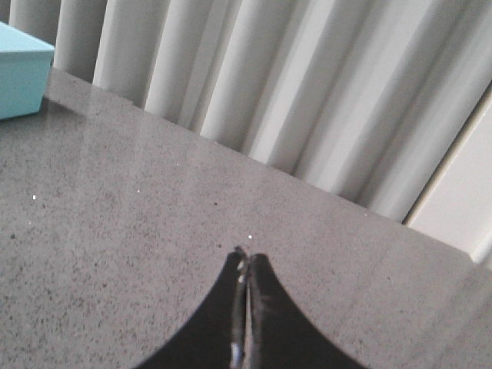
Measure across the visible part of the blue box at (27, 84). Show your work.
Actual size ≈ 11.9 cm
Opposite edges: (27, 34), (27, 114)
Size in pixels = 114 − 34 = 80 px
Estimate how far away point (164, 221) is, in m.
0.445
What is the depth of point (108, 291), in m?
0.331
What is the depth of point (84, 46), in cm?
76.3
